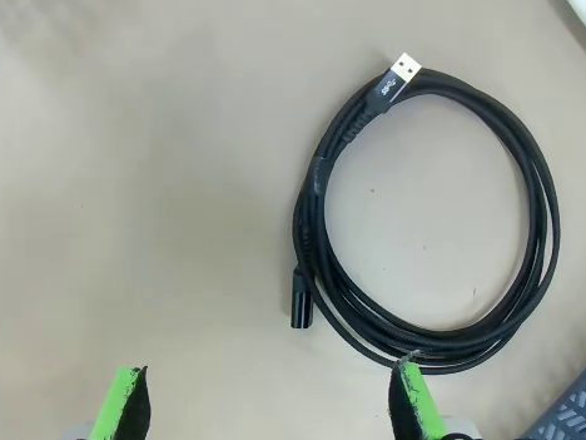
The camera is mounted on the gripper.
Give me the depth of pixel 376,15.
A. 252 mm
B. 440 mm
A

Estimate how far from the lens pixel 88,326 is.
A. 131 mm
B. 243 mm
B

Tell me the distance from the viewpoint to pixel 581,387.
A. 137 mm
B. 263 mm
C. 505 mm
B

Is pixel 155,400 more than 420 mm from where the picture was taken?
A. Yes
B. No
B

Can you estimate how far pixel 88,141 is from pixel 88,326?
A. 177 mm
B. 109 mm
B

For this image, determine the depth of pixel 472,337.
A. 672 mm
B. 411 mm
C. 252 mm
C

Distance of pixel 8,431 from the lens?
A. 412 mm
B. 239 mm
B

